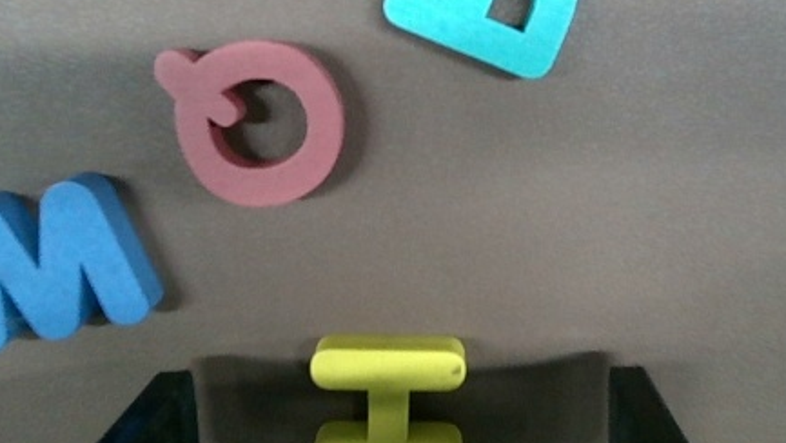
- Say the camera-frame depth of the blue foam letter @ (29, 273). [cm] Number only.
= 13.9
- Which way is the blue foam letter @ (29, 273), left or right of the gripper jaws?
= left
